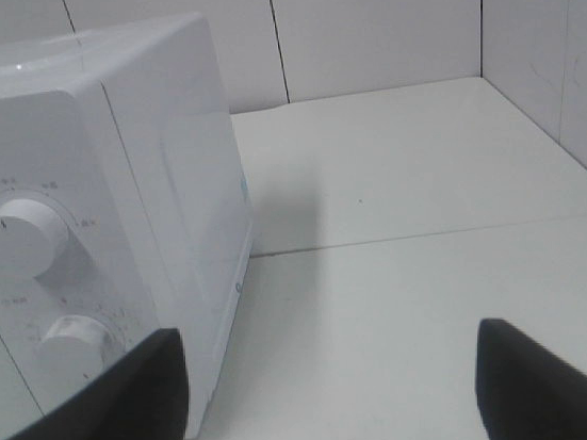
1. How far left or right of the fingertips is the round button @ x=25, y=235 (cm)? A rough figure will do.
14 cm left.
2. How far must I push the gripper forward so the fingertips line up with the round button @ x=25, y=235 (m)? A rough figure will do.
0.14 m.
